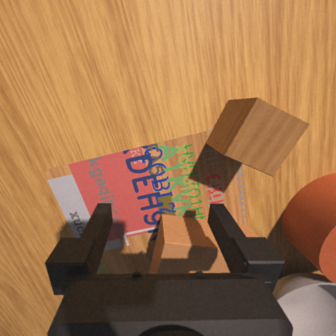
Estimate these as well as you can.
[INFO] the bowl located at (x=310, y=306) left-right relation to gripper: right
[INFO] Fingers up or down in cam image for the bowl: down
